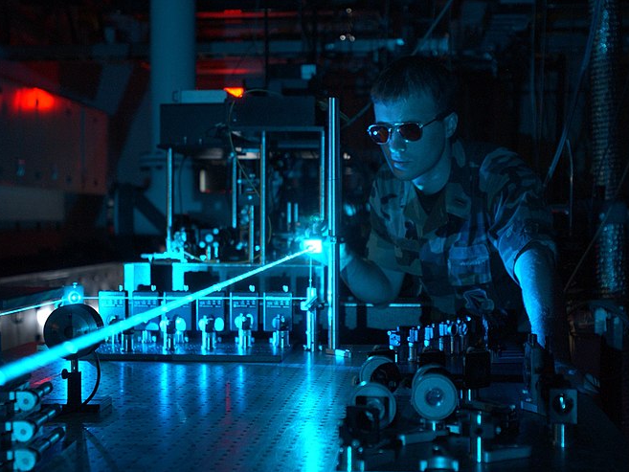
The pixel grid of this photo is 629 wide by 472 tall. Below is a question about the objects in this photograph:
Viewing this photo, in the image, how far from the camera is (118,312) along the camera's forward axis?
2472mm

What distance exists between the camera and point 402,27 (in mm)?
5975

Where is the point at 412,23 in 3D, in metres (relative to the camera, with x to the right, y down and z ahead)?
(0.82, -1.79, 6.12)

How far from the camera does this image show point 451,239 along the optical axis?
8.91ft

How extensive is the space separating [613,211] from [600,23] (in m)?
0.98

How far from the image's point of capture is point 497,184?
256 cm

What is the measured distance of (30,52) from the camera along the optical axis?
22.9 feet

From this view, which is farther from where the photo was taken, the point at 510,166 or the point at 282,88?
the point at 282,88

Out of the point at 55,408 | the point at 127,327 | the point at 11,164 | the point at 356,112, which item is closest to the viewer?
the point at 55,408

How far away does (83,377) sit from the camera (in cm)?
205

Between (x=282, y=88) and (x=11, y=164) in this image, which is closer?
(x=282, y=88)

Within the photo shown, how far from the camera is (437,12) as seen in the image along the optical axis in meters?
6.04

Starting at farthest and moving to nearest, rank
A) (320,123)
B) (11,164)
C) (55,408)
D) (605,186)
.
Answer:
1. (11,164)
2. (605,186)
3. (320,123)
4. (55,408)

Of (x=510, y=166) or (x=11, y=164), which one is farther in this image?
(x=11, y=164)

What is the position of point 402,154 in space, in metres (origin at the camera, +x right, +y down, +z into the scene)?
(0.30, -0.28, 2.46)

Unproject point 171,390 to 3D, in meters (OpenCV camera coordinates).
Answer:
(-0.38, 0.41, 1.93)

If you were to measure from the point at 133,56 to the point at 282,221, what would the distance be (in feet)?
9.22

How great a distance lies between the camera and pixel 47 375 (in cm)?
210

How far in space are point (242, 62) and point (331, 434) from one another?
656 centimetres

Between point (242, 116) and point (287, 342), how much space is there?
4.00 ft

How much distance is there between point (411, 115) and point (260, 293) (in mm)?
799

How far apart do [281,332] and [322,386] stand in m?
0.51

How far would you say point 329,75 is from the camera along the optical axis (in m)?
7.24
